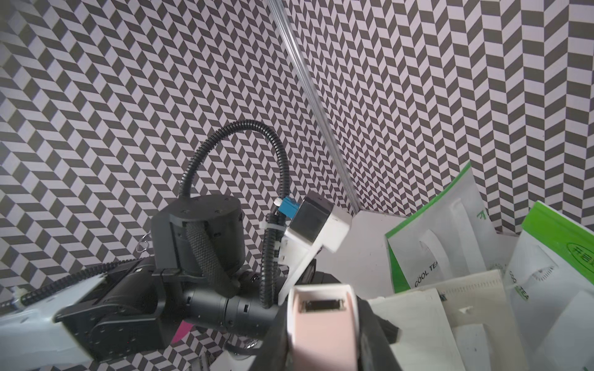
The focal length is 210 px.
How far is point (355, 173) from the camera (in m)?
0.793
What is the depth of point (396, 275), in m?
0.318
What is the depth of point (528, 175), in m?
0.411
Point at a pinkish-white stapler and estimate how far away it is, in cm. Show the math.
Location: (321, 321)
Endpoints: (286, 327), (359, 327)
Apparent span = 359 − 286 = 73 px
Real span ≈ 2.7 cm
Depth = focal length × real span ÷ apparent span = 210 × 2.7 ÷ 73 = 7.8 cm
